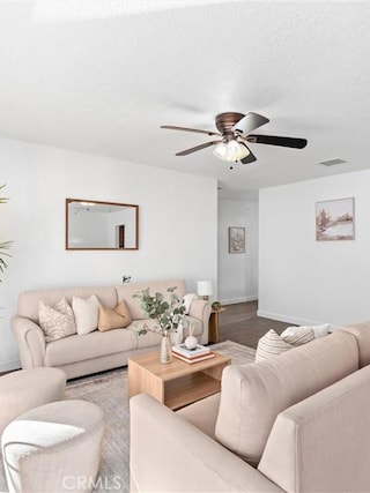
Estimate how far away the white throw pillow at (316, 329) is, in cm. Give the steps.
Opposite edges: (280, 334), (330, 329)
True size ≈ 31.4 cm
Apparent size = √((330 − 280)² + (334 − 329)²) = 50 px
Focal length ≈ 330 px
Depth = focal length × true size ÷ apparent size = 330 × 31.4 ÷ 50 = 207.2 cm
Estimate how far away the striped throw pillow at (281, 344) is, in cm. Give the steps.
Opposite edges: (255, 352), (313, 331)
True size ≈ 36.8 cm
Apparent size = √((313 − 255)² + (352 − 331)²) = 62 px
Depth = focal length × true size ÷ apparent size = 330 × 36.8 ÷ 62 = 195.9 cm
